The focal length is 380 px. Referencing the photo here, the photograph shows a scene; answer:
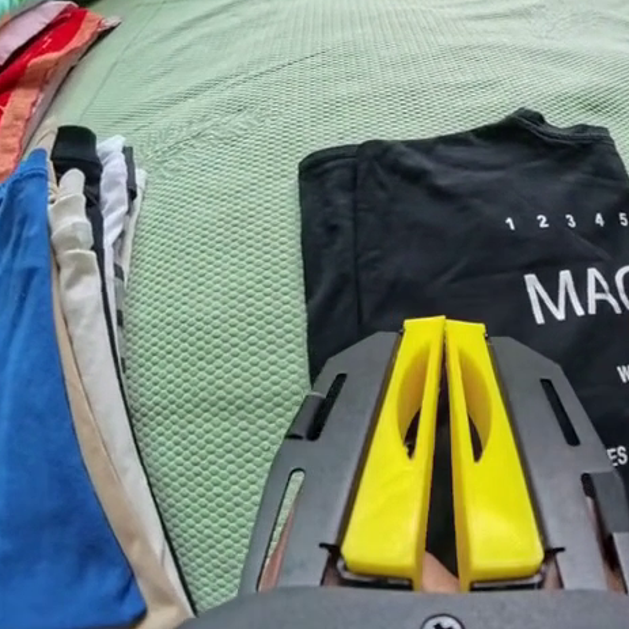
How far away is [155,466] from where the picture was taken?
25.7 centimetres

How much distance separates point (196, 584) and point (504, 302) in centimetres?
29.2

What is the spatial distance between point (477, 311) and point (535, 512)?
19.4 centimetres

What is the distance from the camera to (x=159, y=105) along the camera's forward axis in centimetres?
43.6

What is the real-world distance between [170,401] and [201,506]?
7.4cm

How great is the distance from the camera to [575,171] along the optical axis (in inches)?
10.12

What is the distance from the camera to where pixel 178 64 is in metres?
0.483

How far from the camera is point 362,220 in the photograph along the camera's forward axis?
0.272 m

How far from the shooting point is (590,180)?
0.820ft

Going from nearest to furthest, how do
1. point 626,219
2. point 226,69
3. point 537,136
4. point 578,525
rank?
point 578,525
point 626,219
point 537,136
point 226,69

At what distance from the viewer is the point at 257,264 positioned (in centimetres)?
29.3

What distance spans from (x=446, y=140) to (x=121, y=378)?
308 millimetres

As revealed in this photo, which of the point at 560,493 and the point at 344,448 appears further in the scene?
the point at 344,448

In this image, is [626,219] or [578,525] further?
[626,219]

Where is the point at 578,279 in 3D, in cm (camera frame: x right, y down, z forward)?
(18.3, -2.9, 22.4)

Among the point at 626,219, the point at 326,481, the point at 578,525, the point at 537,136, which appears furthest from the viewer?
the point at 537,136

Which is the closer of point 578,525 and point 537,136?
point 578,525

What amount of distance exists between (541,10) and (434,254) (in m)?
0.560

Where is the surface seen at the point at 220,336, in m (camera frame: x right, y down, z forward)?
(-0.067, 0.014, 0.275)

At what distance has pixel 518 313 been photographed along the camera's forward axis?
0.744ft

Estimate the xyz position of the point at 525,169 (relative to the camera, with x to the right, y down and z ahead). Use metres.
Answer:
(0.168, -0.128, 0.274)

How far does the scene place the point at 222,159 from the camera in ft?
1.159
